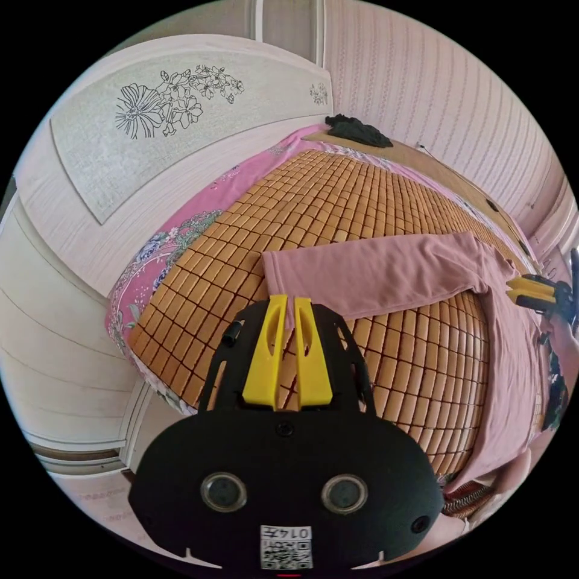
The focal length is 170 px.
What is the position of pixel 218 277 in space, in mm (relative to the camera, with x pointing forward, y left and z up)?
(270, 124, 32)

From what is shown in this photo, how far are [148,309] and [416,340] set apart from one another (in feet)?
1.490

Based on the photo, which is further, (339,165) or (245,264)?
(339,165)

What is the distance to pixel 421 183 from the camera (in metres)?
0.516

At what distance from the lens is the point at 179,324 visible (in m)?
0.230

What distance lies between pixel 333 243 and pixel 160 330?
1.086 feet

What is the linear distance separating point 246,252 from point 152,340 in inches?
8.80

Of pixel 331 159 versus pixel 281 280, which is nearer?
pixel 281 280

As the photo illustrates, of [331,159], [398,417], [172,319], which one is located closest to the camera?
[398,417]

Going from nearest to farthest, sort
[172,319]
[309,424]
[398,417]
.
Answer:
[309,424] < [398,417] < [172,319]

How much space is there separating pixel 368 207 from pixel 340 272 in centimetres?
24.4

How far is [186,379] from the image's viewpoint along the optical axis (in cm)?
19.3

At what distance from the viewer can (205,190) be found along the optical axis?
42.5 cm

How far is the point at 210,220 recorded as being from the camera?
354mm

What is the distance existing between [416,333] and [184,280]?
1.315ft

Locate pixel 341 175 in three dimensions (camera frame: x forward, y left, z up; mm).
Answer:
(468, -165, 400)

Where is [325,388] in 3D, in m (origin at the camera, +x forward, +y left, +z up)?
(0.064, -0.014, -0.039)

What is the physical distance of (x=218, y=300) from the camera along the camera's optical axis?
0.820 feet

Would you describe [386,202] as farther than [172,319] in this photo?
Yes

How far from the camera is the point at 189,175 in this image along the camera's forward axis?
0.365 m

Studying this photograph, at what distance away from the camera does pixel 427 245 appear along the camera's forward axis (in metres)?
0.307

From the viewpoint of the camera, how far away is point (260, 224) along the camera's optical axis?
33.4 cm

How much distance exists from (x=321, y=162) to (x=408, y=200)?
0.341 meters
